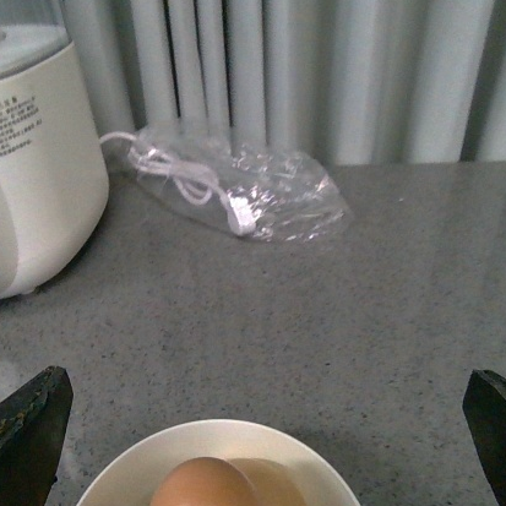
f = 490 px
Q: Determine the lateral and vertical displacement of the end effector required to align it with the white bowl at pixel (x=335, y=500) in the tool frame.
A: Right 3.8 centimetres, then down 10.5 centimetres.
Q: Forward distance along the gripper's pointing direction, fingertips to the white bowl at pixel (x=335, y=500)?
A: 4.6 centimetres.
